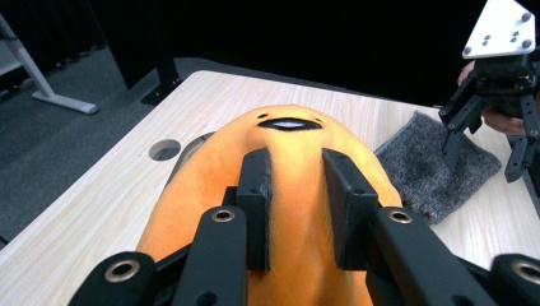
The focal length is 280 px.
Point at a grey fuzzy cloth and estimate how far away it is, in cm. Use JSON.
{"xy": [436, 189], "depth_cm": 34.2}
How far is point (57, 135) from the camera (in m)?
1.503
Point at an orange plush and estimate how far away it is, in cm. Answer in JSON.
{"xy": [305, 281], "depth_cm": 8.0}
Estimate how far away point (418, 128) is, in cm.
42.2
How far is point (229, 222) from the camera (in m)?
0.067
